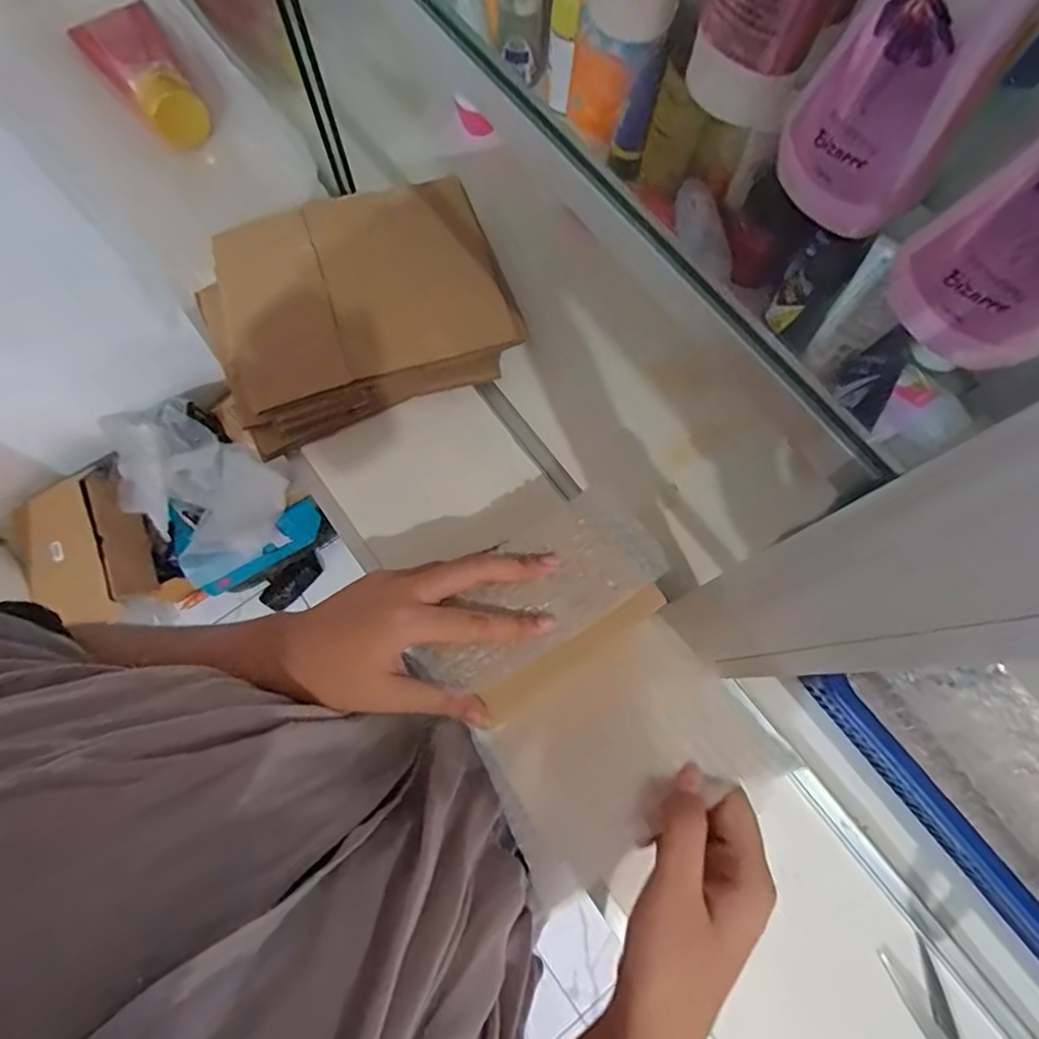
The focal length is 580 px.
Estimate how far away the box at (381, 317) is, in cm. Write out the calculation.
Opposite edges: (216, 355), (495, 258)
True size ≈ 23.2 cm
Size in the image = √((495 − 216)² + (355 − 258)²) = 295 px
Distance = focal length × true size / size in the image = 580 × 23.2 / 295 = 45.6 cm
